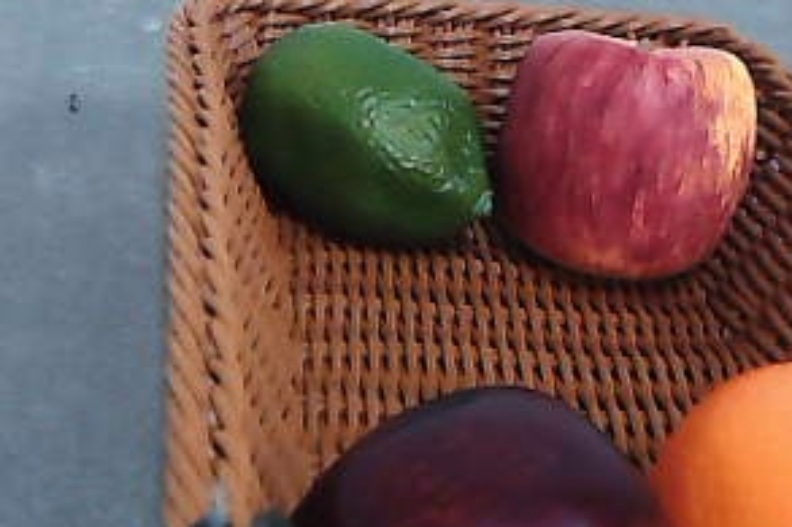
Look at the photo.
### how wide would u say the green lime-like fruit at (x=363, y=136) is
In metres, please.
Around 0.056 metres

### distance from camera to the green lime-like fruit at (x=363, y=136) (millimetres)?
Around 346 millimetres

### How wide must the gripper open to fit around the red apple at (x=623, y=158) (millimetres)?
Around 68 millimetres

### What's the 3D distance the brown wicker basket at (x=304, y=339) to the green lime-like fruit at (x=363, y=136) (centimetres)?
Around 6.0 centimetres

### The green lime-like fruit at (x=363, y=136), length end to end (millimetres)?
Around 81 millimetres

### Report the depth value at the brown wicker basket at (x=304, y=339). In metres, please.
Around 0.333 metres

